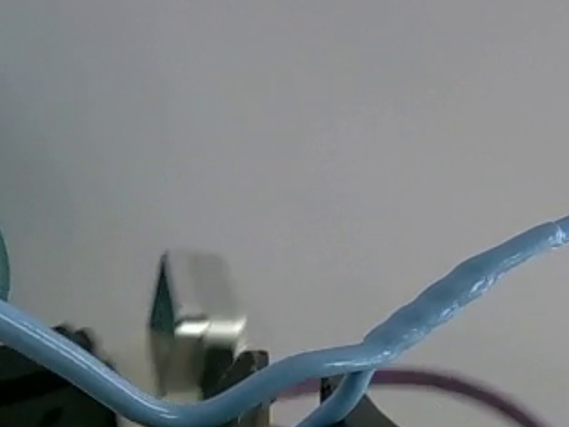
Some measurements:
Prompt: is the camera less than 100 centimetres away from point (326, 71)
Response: Yes.

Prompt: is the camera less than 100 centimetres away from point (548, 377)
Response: Yes.

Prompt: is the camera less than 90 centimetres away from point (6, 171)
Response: Yes.

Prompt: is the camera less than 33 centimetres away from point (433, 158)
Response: No.

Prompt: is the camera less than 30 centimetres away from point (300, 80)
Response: No.

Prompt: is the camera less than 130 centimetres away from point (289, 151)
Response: Yes.

